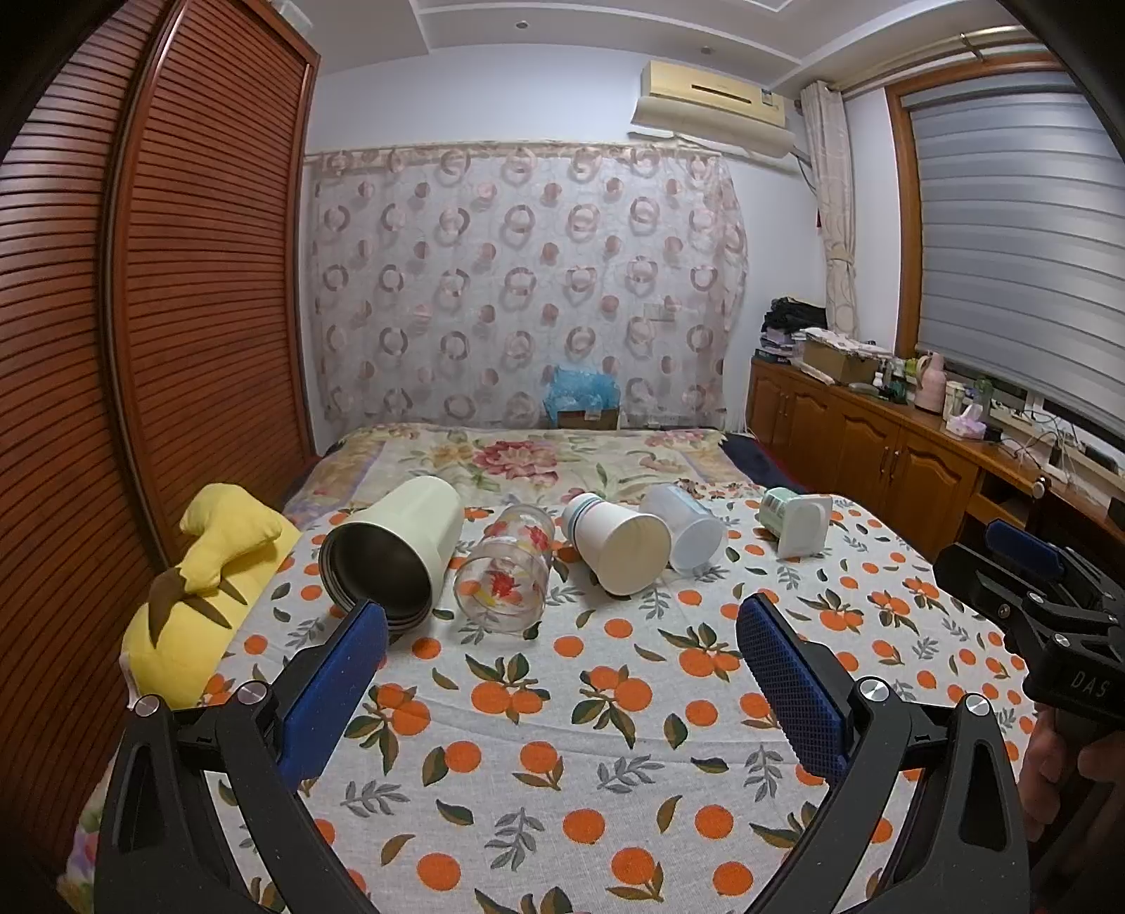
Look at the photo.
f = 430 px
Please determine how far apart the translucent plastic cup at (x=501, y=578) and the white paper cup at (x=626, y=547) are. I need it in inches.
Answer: That's roughly 3.8 in.
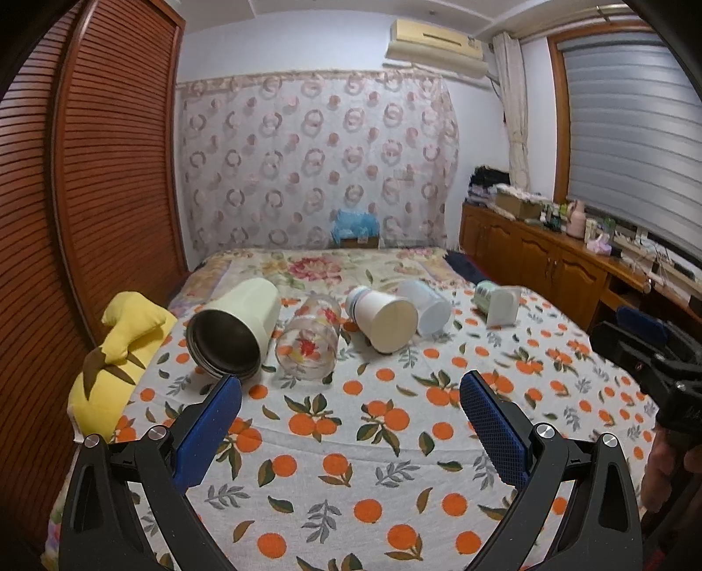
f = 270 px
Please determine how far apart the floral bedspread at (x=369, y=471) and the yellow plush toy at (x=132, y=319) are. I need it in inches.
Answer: That's roughly 21.5 in.
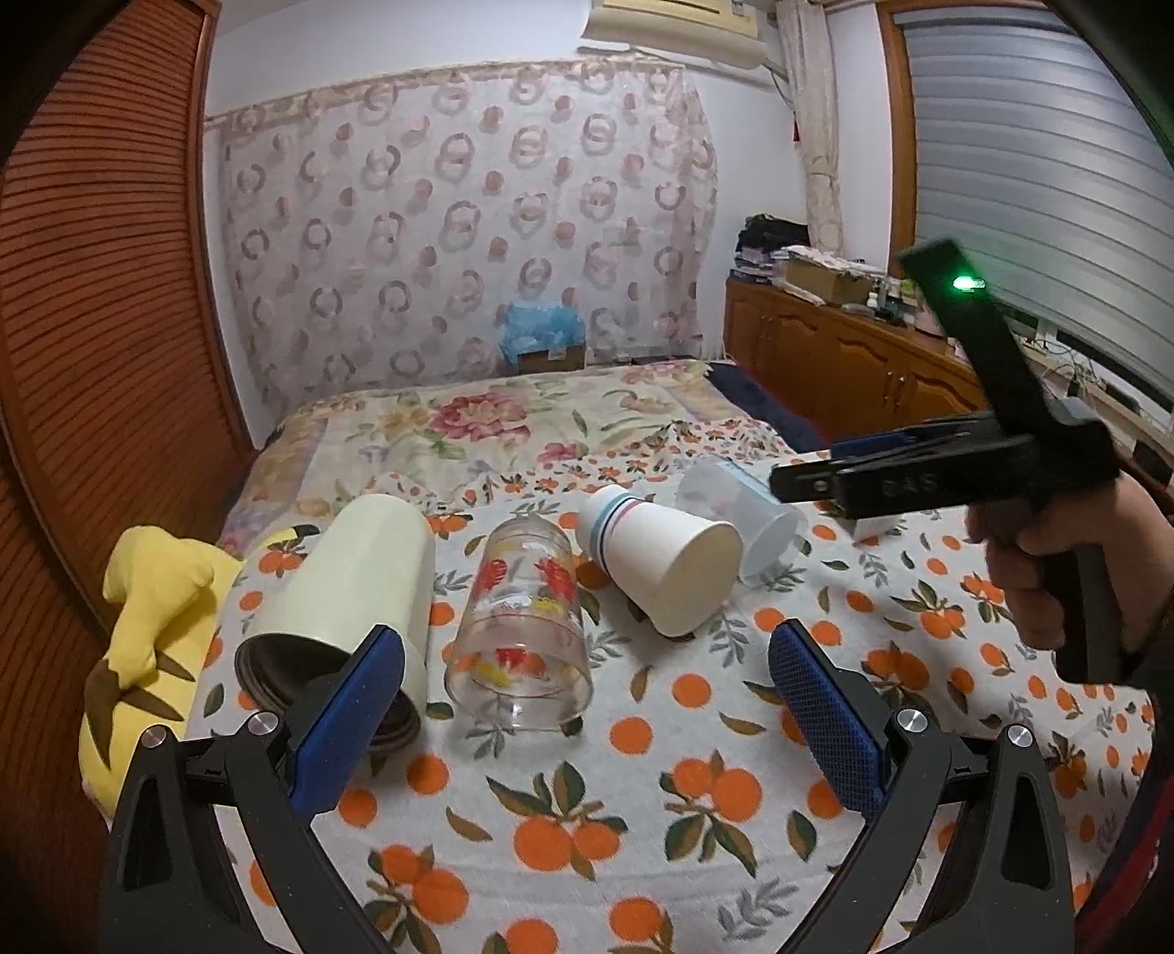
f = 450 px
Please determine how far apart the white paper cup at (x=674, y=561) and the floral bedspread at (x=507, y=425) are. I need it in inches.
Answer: That's roughly 37.7 in.
